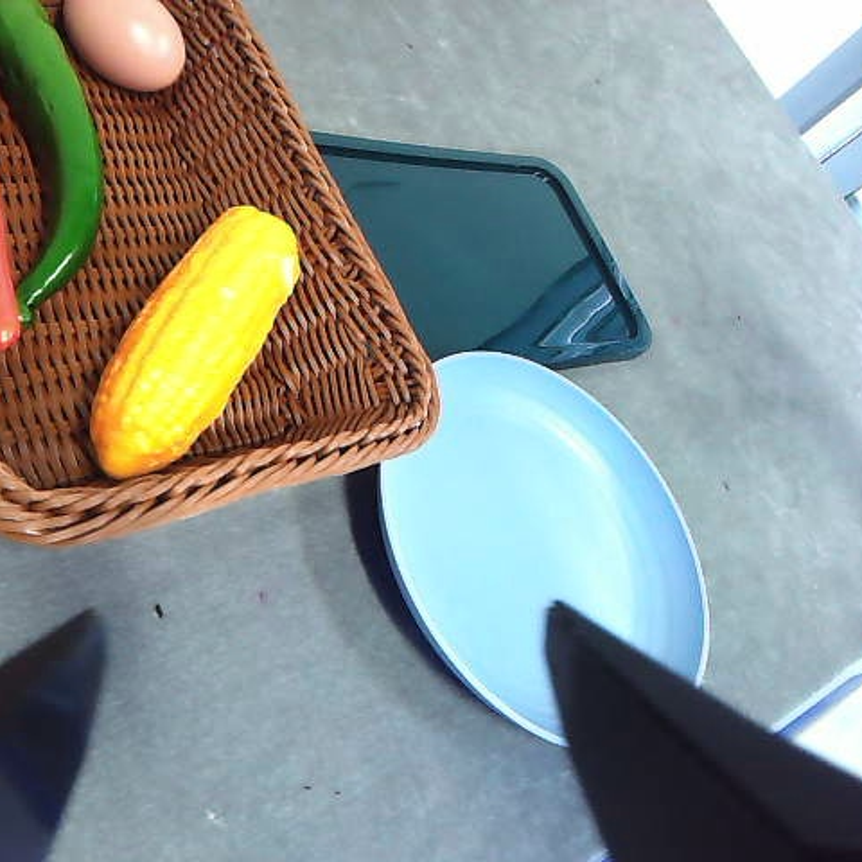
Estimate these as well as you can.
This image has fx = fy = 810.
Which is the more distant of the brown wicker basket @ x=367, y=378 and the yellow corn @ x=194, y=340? The brown wicker basket.
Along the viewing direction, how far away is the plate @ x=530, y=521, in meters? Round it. Around 0.43 meters.
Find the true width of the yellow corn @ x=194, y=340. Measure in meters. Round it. Around 0.04 meters.
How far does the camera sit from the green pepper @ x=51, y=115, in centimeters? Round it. Around 34 centimeters.
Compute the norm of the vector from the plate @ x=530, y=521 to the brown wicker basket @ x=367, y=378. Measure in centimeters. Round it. Around 14 centimeters.
